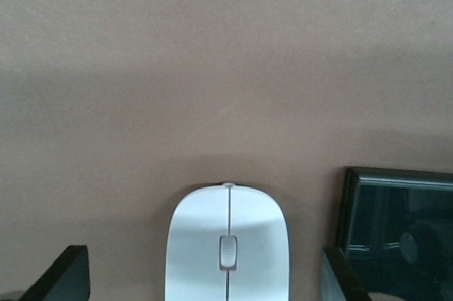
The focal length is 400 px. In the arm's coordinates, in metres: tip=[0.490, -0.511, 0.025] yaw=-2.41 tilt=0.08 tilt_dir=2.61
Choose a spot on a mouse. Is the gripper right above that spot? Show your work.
Mouse: pixel (227, 273)
Spot straight below the gripper: (205, 265)
Offset right in the image ≈ 0.009 m
Offset up in the image ≈ -0.004 m
Image right, in the arm's axes = (cos(yaw), sin(yaw)) = (cos(-2.41), sin(-2.41)) = (-0.744, -0.668)
Image up, in the arm's axes = (-sin(yaw), cos(yaw)) = (0.668, -0.744)
Move = offset right · image right + offset up · image up = 0.009 · (-0.744, -0.668) + (-0.004) · (0.668, -0.744) = (-0.009, -0.003) m
New position = tip + move = (0.490, -0.511) + (-0.009, -0.003) = (0.481, -0.514) m
Length of the move = √((-0.009)² + (-0.003)²) = 0.009 m
Lined up (within 0.02 m)? 0.009 < 0.02, so yes
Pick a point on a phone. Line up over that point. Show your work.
Phone: pixel (423, 246)
Spot straight below the gripper: (205, 265)
Offset right in the image ≈ 0.099 m
Offset up in the image ≈ 0.000 m
Image right, in the arm's axes = (cos(yaw), sin(yaw)) = (cos(-2.41), sin(-2.41)) = (-0.744, -0.668)
Image up, in the arm's axes = (-sin(yaw), cos(yaw)) = (0.668, -0.744)
Move = offset right · image right + offset up · image up = 0.099 · (-0.744, -0.668) + 0.000 · (0.668, -0.744) = (-0.074, -0.066) m
New position = tip + move = (0.490, -0.511) + (-0.074, -0.066) = (0.416, -0.577) m
Length of the move = √((-0.074)² + (-0.066)²) = 0.099 m
Lined up to begin with (within 0.02 m)? 0.099 ≥ 0.02, so no
